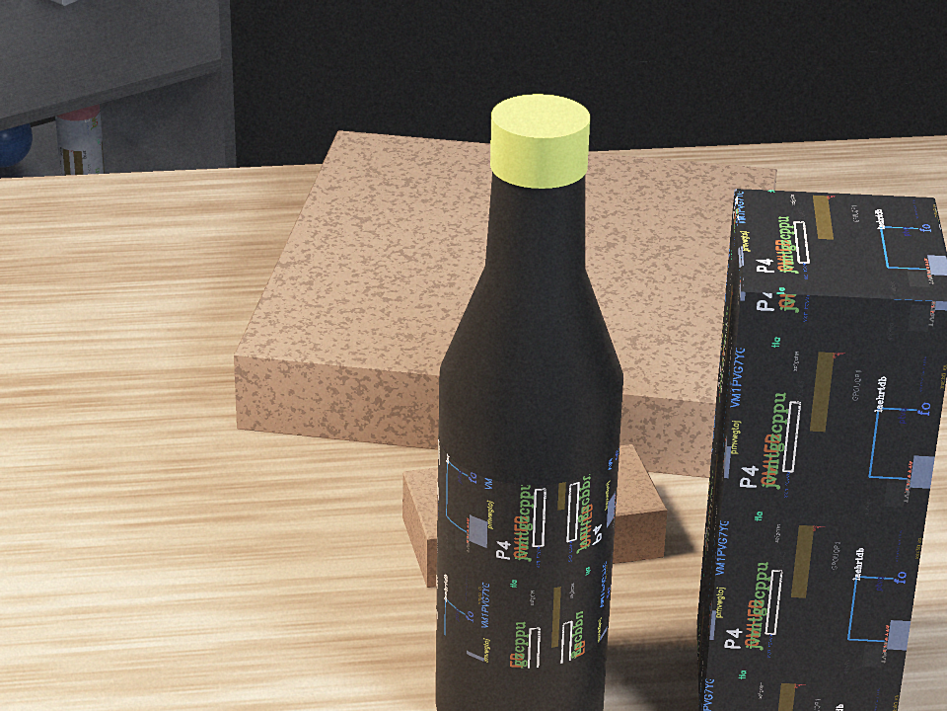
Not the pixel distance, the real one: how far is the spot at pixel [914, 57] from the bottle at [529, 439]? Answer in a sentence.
My estimate is 2243 millimetres.
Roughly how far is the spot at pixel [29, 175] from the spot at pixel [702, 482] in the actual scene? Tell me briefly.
1720 millimetres
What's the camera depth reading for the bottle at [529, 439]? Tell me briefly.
Approximately 740 millimetres.
